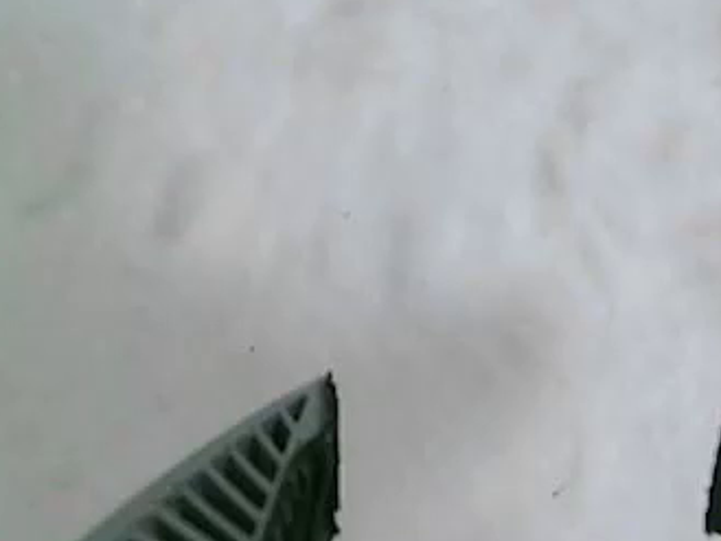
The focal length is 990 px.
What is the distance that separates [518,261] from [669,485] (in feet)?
0.12

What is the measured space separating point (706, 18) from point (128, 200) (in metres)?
0.10

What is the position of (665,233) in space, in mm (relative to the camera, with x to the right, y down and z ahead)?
(45, -6, 148)

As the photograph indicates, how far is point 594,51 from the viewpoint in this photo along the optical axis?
153mm

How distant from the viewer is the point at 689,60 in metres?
0.15

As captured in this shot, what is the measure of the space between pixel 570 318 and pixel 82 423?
0.255 feet

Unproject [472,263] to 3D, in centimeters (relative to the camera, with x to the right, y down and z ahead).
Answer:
(1.7, -0.1, 15.2)

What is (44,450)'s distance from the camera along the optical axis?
160 mm

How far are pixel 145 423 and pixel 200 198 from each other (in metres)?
0.04

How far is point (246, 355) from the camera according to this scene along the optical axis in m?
0.16

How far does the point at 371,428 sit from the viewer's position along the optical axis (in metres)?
0.15

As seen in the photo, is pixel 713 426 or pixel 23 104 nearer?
pixel 713 426

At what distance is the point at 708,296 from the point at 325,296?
0.06 meters

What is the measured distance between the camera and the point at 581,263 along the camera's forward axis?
14.9 centimetres

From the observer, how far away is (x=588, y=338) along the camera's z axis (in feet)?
0.48

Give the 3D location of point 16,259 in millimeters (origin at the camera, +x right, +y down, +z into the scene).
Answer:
(-56, -2, 164)

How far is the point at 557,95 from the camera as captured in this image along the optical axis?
0.15 metres

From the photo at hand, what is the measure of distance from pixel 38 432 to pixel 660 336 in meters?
0.10

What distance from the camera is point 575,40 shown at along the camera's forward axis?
0.15 metres
